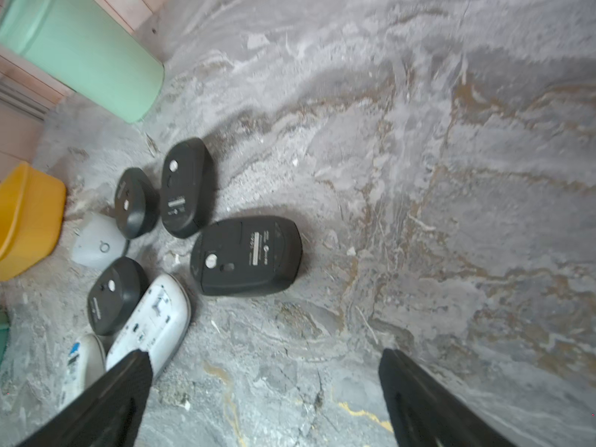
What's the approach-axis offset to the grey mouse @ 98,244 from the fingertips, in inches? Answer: 7.6 inches
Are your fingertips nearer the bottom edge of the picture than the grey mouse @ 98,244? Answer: yes
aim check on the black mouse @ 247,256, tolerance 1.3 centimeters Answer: no
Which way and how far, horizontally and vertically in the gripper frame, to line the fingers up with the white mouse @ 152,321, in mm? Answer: 106 millimeters to the left / 90 millimeters down
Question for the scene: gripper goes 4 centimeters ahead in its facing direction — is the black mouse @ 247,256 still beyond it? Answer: yes
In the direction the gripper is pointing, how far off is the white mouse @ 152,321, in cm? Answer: 10.2 centimeters
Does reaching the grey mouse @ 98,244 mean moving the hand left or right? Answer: left
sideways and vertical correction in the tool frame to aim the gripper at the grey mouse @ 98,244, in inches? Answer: 8.1 inches to the left / 2.8 inches down
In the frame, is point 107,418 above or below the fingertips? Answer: below
